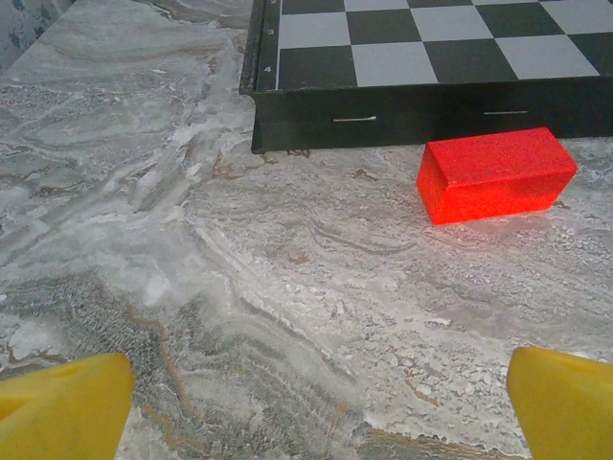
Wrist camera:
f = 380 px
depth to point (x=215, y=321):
160 millimeters
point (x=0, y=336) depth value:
160 millimeters
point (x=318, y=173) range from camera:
208 millimeters
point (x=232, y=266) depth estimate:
176 millimeters
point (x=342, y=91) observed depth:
189 millimeters
